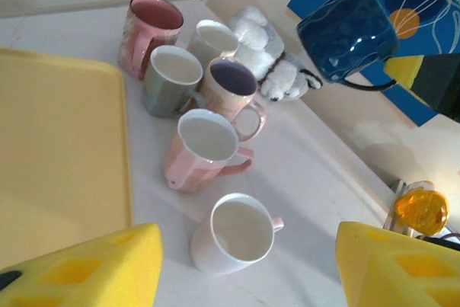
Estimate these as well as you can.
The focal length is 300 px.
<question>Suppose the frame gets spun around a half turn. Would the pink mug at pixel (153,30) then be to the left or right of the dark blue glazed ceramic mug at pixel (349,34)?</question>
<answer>right</answer>
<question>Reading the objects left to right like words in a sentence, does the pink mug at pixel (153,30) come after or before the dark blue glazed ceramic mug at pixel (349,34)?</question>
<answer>before</answer>
